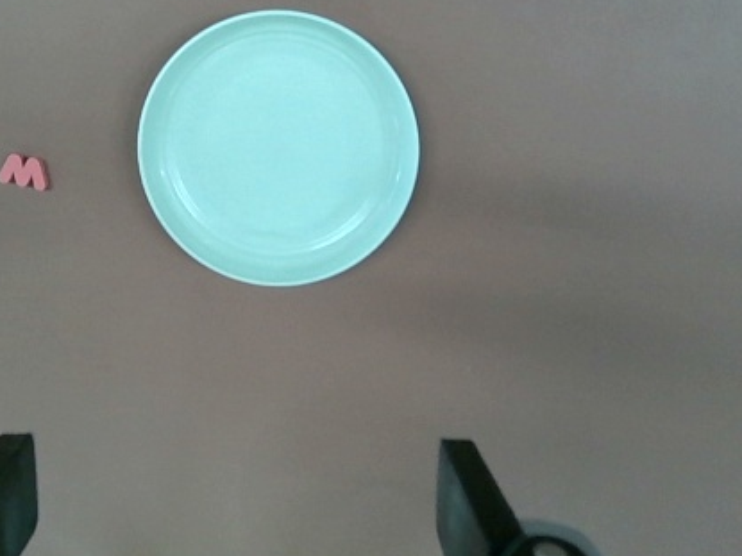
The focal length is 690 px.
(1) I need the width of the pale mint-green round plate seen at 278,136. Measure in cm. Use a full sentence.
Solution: The real-world width of the pale mint-green round plate seen at 278,136 is close to 19.8 centimeters.
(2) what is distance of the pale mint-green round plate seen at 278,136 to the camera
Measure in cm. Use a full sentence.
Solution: From the lens, the pale mint-green round plate seen at 278,136 is about 50.6 centimeters away.
